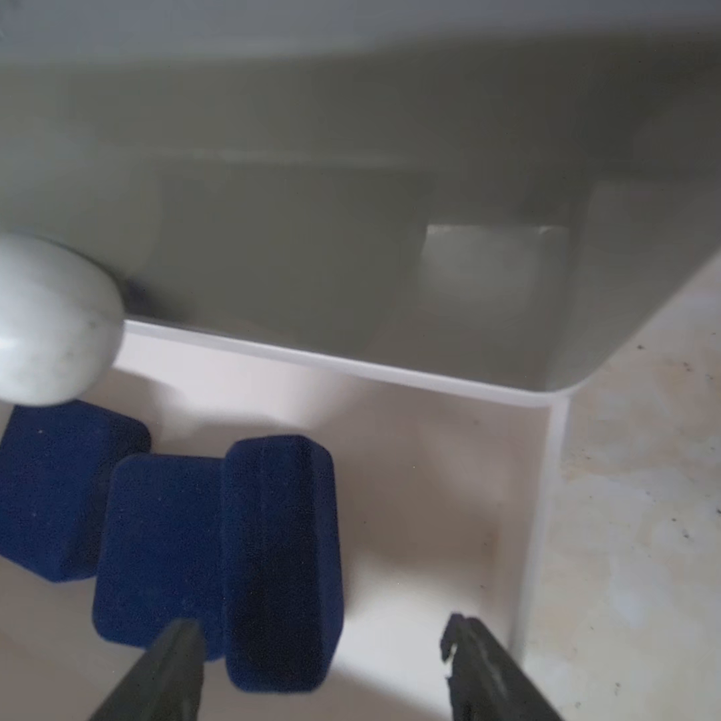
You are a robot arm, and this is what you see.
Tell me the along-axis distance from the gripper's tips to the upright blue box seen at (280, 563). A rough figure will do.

about 27 mm

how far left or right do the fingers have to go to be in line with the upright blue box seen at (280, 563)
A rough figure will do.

13 mm to the left

